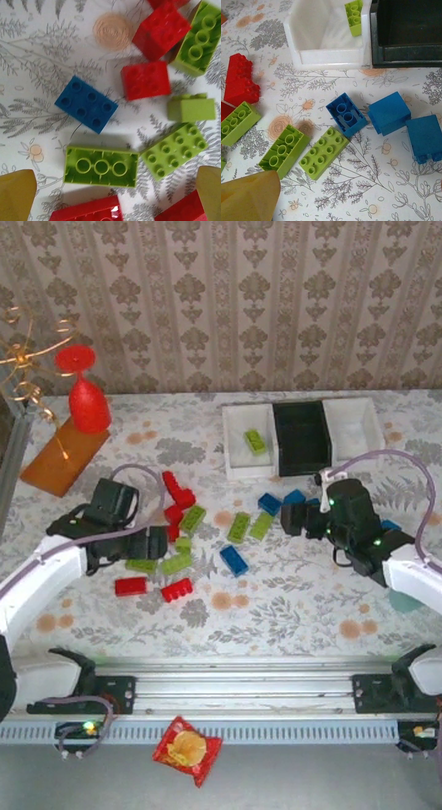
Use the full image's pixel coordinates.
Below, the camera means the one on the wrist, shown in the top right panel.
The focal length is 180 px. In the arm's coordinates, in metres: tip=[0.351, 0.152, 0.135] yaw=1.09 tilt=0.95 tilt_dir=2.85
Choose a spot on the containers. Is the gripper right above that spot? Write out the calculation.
Containers: pixel (329, 56)
Where the gripper would land: (388, 192)
Gap right in the image: about -0.060 m
Gap up in the image: about 0.172 m
Image right, in the arm's axes = (cos(yaw), sin(yaw)) = (cos(1.09), sin(1.09)) = (0.462, 0.887)
Image up, in the arm's axes = (-sin(yaw), cos(yaw)) = (-0.887, 0.462)
Move = gap right * image right + gap up * image up = -0.060 * (0.462, 0.887) + 0.172 * (-0.887, 0.462) = (-0.180, 0.026) m
Goal = tip + move = (0.351, 0.152) + (-0.180, 0.026) = (0.171, 0.178) m
Distance to move = sqrt((-0.180)^2 + 0.026^2) = 0.182 m
Lined up (within 0.02 m)? 0.182 >= 0.02, so no
